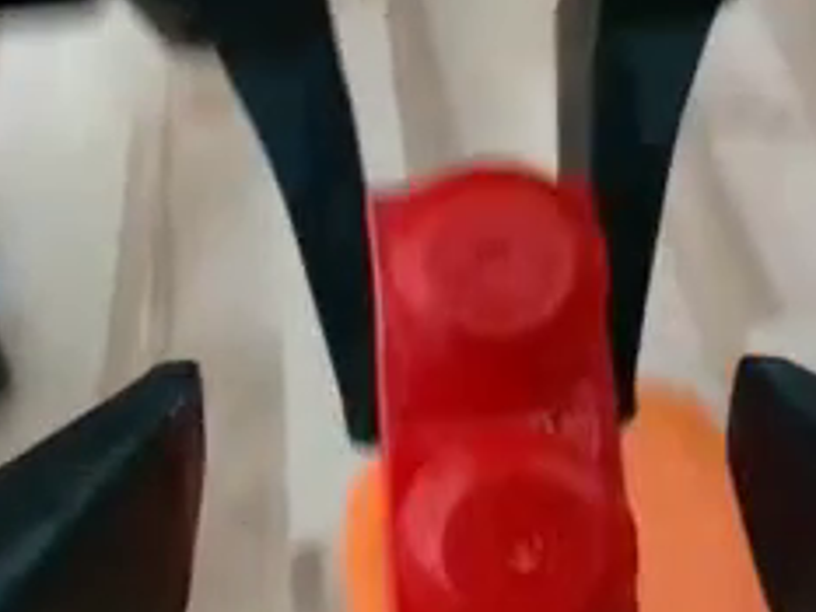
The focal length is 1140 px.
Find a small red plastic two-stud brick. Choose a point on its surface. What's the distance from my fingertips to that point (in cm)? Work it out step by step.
Where the fingertips would meet: pixel (476, 404), depth ~ 11.0 cm
Small red plastic two-stud brick: pixel (495, 407), depth ~ 13.1 cm
Forward = object depth - fingertip depth = 13.1 - 11.0 = 2.1 cm
Right of the fingertips ~ 0.4 cm
Down from the fingertips ~ 0.4 cm
Total distance = sqrt(forward**2 + right**2 + down**2) = sqrt(2.1**2 + 0.4**2 + 0.4**2) = 2.2 cm
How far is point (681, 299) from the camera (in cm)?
33.1
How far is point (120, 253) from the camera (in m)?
0.38
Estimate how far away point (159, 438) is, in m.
0.09
